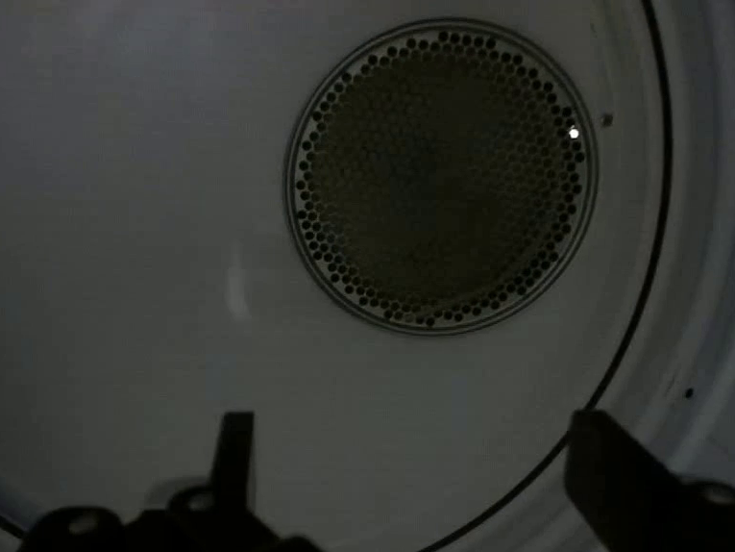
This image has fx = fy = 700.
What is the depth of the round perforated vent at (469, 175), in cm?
45.0
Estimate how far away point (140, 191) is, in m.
0.465
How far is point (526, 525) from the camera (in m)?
0.502
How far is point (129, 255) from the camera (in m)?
0.476
